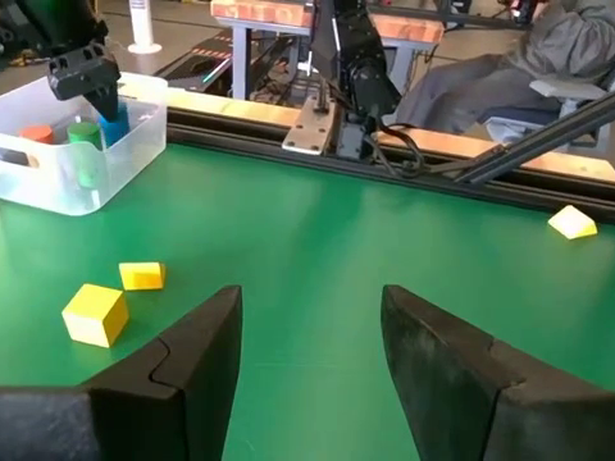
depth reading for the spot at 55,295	31.2 cm.
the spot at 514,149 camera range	46.5 cm.
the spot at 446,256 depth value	40.3 cm.
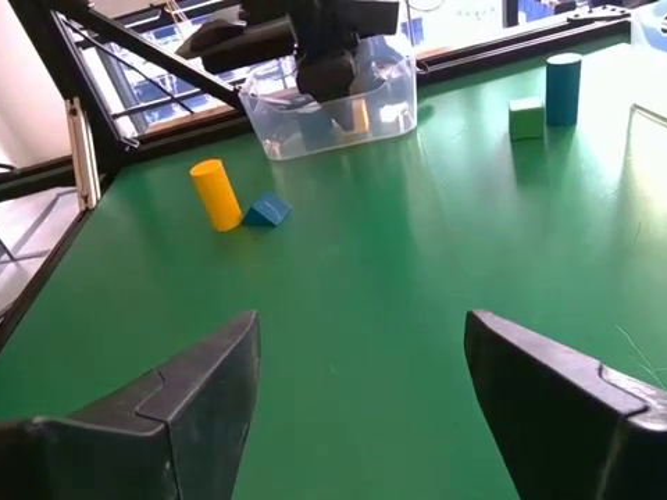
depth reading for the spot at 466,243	34.0 cm.
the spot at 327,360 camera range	27.7 cm.
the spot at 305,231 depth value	40.3 cm.
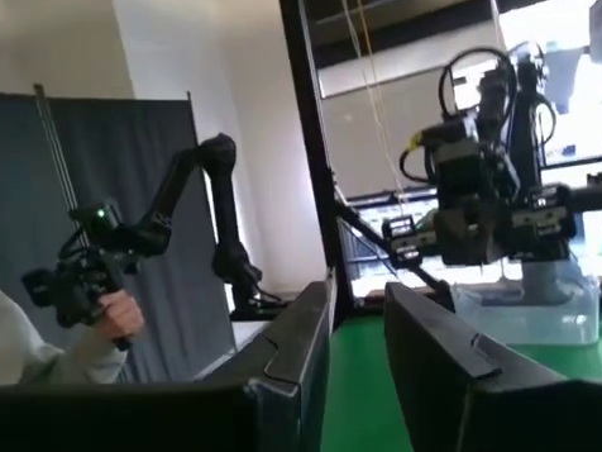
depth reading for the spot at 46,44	232.8 cm.
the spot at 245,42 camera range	320.9 cm.
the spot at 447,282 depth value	75.0 cm.
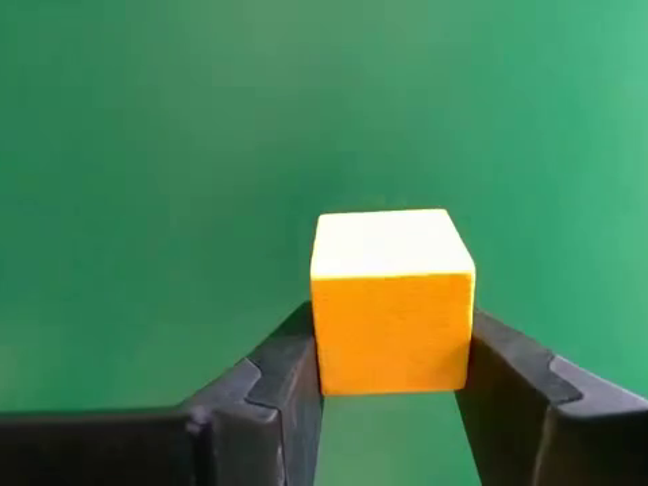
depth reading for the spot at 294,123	12.3 cm.
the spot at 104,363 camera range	14.2 cm.
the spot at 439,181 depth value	12.3 cm.
